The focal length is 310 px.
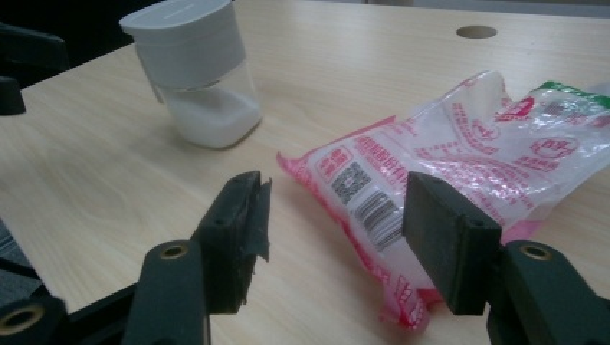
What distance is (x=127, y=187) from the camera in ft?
0.928

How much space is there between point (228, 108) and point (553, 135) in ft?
0.786

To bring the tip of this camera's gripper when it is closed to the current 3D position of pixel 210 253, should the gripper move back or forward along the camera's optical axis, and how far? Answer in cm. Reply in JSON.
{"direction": "back", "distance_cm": 4.2}

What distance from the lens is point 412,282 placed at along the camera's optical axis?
0.149 meters

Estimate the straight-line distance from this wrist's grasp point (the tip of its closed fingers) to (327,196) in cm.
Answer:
8.6

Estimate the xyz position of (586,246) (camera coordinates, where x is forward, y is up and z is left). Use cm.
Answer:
(18.1, -4.3, -16.4)

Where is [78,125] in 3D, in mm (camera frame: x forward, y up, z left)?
(385, 58, 280)

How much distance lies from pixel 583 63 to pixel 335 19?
1.145ft

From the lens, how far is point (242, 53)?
0.898 feet

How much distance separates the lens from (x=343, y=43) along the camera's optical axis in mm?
450

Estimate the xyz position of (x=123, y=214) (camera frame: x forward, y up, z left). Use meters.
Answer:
(0.257, -0.035, 0.150)

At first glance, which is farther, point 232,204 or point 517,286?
point 232,204

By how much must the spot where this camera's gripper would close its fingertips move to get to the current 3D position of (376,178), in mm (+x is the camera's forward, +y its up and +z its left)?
(60, 3, -31)

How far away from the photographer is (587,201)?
204mm

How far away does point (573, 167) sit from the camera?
0.154 meters

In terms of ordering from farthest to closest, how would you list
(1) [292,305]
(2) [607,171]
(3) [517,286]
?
(2) [607,171] > (1) [292,305] > (3) [517,286]

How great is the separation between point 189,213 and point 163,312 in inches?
8.21

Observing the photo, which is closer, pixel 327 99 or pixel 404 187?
pixel 404 187

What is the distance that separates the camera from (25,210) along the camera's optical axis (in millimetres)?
279

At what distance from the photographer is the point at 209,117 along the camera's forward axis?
28.0 cm

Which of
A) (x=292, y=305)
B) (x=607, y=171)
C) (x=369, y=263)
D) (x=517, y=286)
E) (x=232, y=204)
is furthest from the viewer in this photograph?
(x=607, y=171)

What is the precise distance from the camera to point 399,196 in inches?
6.30

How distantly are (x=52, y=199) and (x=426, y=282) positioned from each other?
0.322m

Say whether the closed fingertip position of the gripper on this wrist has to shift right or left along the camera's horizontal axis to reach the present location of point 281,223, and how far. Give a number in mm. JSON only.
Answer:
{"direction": "left", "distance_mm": 26}

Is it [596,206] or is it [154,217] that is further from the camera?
[154,217]

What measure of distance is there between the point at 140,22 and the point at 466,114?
0.268 metres

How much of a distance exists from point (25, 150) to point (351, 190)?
1.296 feet
